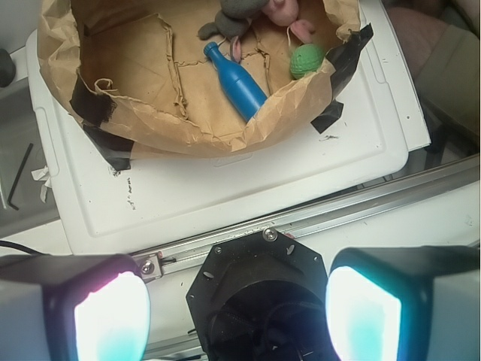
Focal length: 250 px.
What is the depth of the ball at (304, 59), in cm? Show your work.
Actual size ≈ 3.9 cm
Edges: (290, 66), (323, 50)
Size in the image = √((323 - 290)² + (66 - 50)²) = 37 px
Distance = focal length · actual size / size in the image = 250 · 3.9 / 37 = 26.4 cm
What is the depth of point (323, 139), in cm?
29.4
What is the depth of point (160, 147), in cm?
18.2
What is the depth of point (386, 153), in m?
0.291
